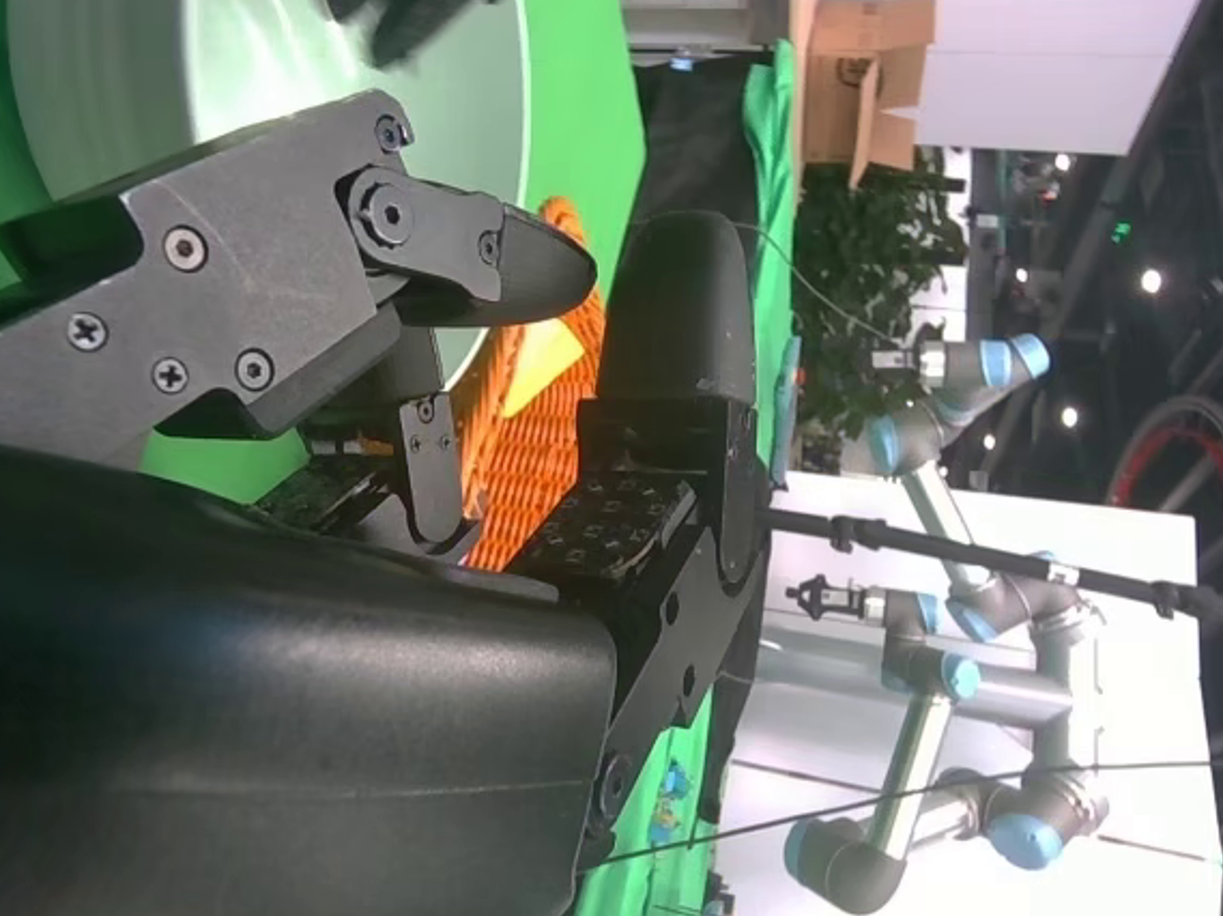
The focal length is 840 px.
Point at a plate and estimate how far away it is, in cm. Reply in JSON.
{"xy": [166, 37], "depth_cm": 18.3}
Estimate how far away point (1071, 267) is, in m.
5.399
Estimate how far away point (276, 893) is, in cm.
7.5
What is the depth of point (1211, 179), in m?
4.668
